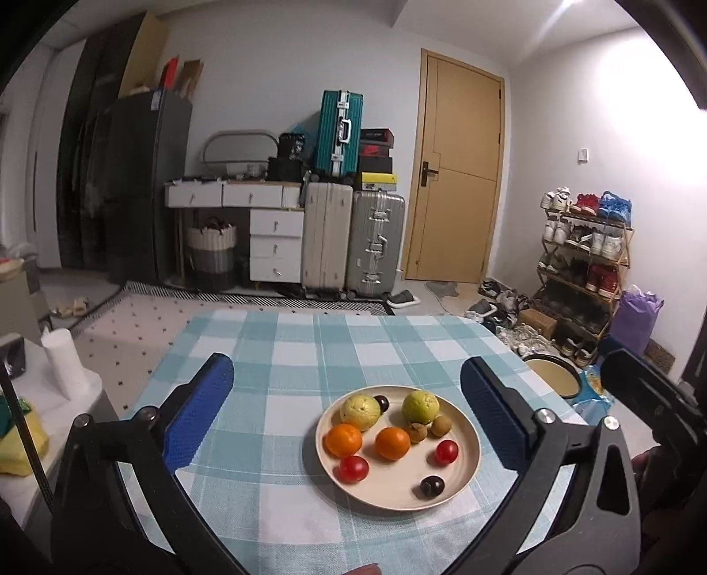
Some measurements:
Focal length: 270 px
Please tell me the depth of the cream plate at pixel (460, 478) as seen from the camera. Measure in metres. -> 0.242 m.
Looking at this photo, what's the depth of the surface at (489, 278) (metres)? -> 2.508 m.
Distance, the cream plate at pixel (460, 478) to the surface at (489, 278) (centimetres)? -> 263.8 cm.
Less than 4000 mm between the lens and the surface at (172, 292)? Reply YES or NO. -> YES.
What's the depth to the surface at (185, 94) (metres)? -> 1.476 m.
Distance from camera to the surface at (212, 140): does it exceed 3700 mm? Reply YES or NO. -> NO.
